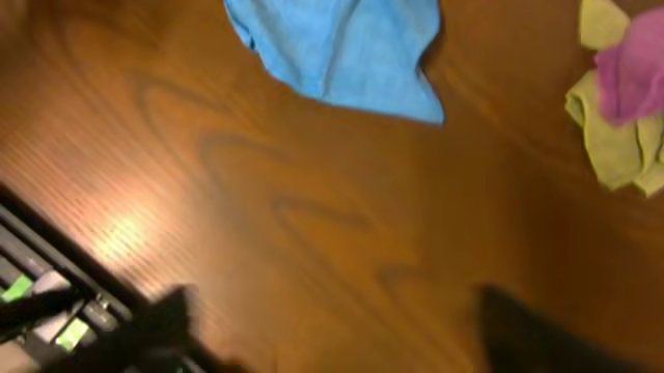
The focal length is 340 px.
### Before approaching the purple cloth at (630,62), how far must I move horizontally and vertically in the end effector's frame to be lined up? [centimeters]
31.4 right, 4.3 up

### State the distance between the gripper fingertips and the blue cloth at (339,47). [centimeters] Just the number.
34.3

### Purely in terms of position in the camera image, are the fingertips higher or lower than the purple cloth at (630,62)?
lower

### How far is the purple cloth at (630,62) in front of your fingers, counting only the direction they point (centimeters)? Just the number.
30.3

